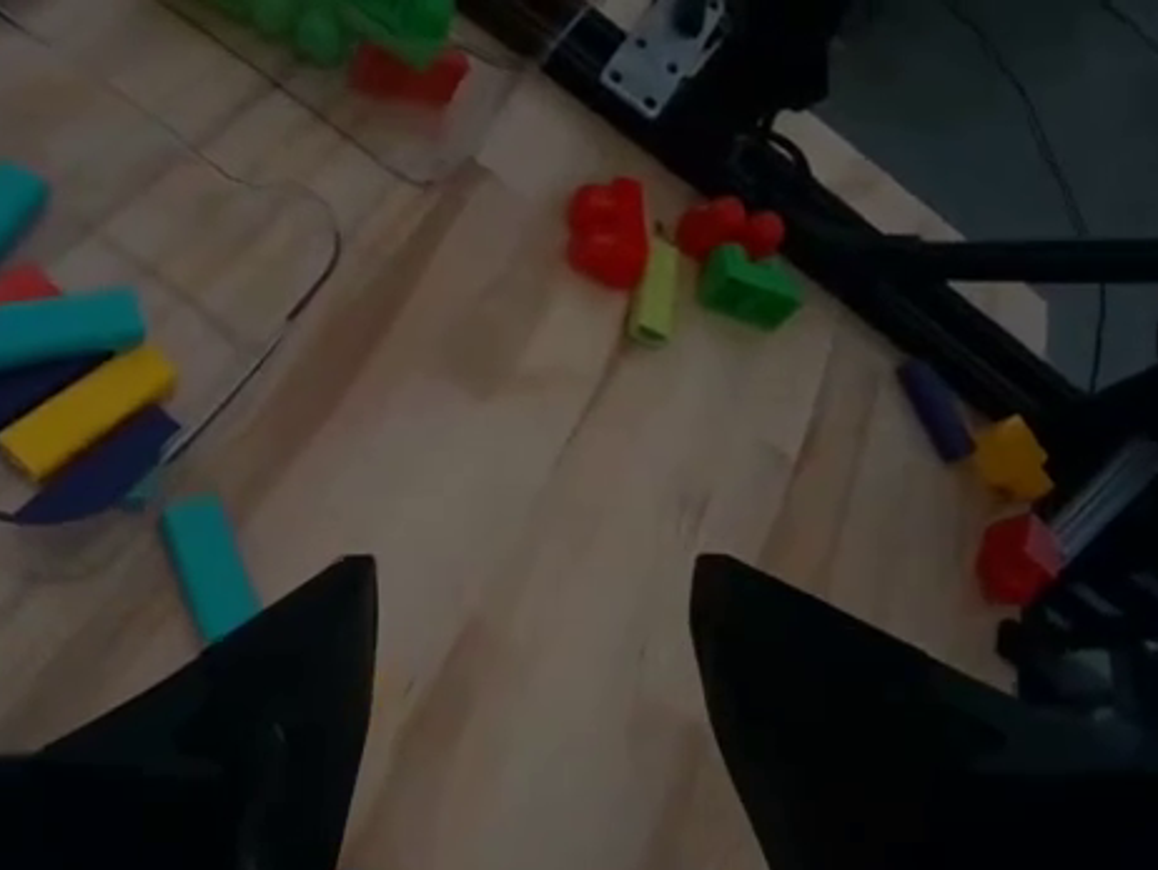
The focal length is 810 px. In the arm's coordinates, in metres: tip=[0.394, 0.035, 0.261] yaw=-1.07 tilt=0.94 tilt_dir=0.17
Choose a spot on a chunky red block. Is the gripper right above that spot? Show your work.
Chunky red block: at (605, 251)
Spot straight below the gripper: (235, 809)
Gap right in the image ≈ 0.171 m
Gap up in the image ≈ 0.317 m
Image right, in the arm's axes = (cos(yaw), sin(yaw)) = (cos(-1.07), sin(-1.07)) = (0.480, -0.877)
Image up, in the arm's axes = (-sin(yaw), cos(yaw)) = (0.877, 0.480)
Move = gap right × image right + gap up × image up = 0.171 × (0.480, -0.877) + 0.317 × (0.877, 0.480) = (0.360, 0.002) m
Goal = tip + move = (0.394, 0.035) + (0.360, 0.002) = (0.754, 0.037) m
Length of the move = √(0.360² + 0.002²) = 0.360 m
Lined up (within 0.02 m)? 0.360 ≥ 0.02, so no
